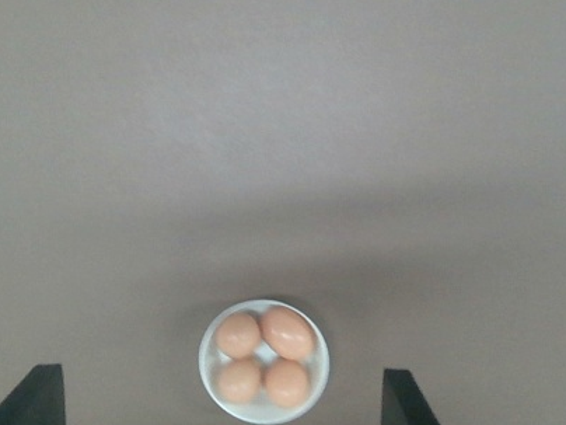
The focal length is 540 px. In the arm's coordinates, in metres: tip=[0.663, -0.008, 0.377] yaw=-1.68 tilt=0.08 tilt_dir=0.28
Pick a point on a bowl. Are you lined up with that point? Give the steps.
Bowl: pixel (264, 362)
Spot straight below the gripper: (262, 229)
Error right in the picture ≈ -0.001 m
Error up in the picture ≈ -0.130 m
Picture right, in the arm's axes = (cos(yaw), sin(yaw)) = (cos(-1.68), sin(-1.68)) = (-0.109, -0.994)
Picture up, in the arm's axes = (-sin(yaw), cos(yaw)) = (0.994, -0.109)
Move = error right × picture right + error up × picture up = -0.001 × (-0.109, -0.994) + (-0.130) × (0.994, -0.109) = (-0.129, 0.015) m
Goal = tip + move = (0.663, -0.008) + (-0.129, 0.015) = (0.534, 0.007) m
Length of the move = √((-0.129)² + 0.015²) = 0.130 m
Lined up (within 0.02 m)? 0.130 ≥ 0.02, so no
